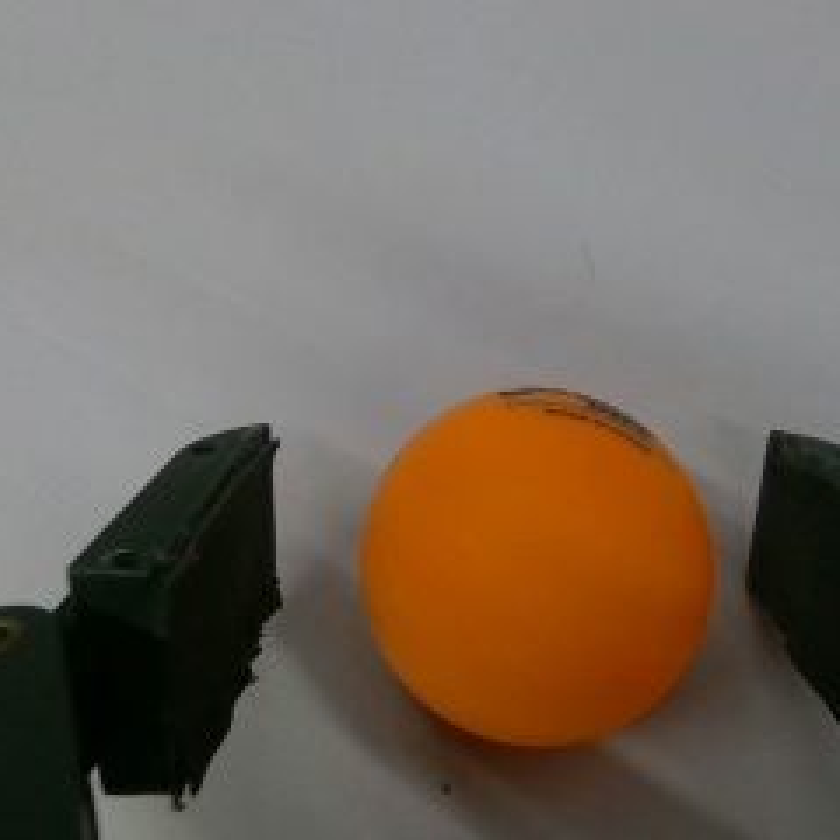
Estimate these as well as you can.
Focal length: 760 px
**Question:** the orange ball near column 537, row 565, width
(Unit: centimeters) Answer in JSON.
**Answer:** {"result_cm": 3.8}

